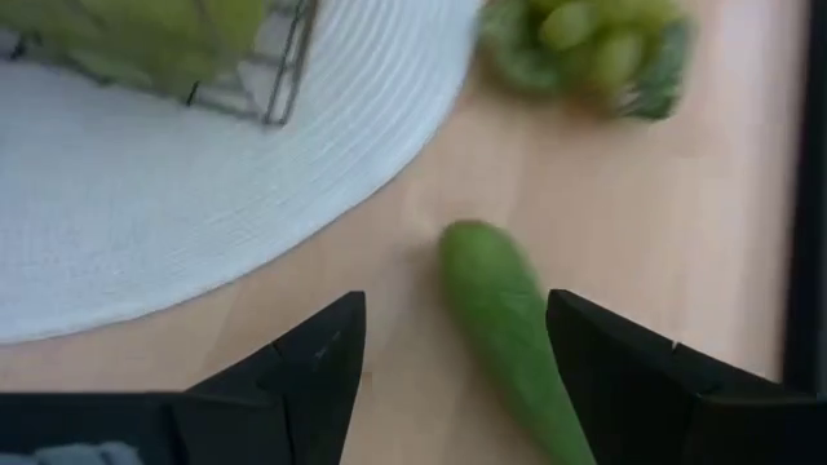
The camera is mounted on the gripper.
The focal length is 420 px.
Quick one: lateral offset from the jaws to the cucumber at (x=489, y=282) (mm)? No need to be exact. Return JSON. Positive means right.
Answer:
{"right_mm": 15}
How much farther forward along the gripper's pointing direction is the cucumber at (x=489, y=282) than the fingertips (mm)? No need to be exact. Return JSON.
Answer:
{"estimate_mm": 32}
